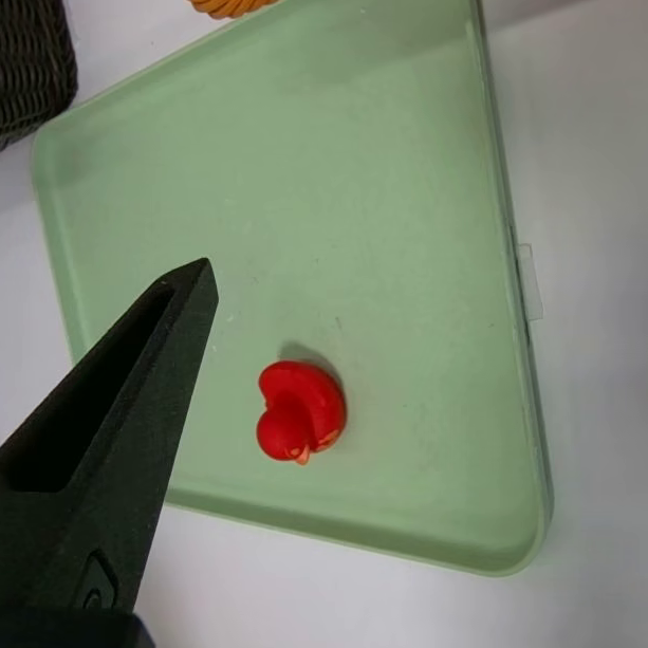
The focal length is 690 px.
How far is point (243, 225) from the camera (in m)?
0.372
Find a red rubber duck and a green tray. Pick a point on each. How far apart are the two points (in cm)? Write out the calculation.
Red rubber duck: at (300, 425), depth ≈ 32.9 cm
Green tray: at (287, 155), depth ≈ 34.3 cm
Difference in the image plane ≈ 13.3 cm
Depth difference = 34.3 - 32.9 = 1.4 cm
Distance = √(difference in the image plane² + depth difference²) = √(13.3² + 1.4²) = 13.4 cm
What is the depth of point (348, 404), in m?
0.347
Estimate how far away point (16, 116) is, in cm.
42.4
